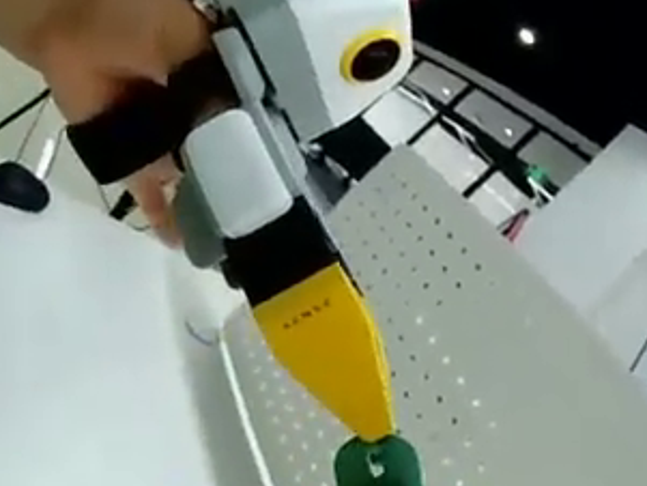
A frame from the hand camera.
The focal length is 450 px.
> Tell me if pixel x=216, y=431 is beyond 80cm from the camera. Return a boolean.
False
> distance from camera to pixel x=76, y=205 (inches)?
23.3
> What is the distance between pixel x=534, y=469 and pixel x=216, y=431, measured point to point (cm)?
34.4
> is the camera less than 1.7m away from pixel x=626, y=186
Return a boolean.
False
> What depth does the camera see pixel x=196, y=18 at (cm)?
14.5
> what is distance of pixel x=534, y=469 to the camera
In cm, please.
29.4
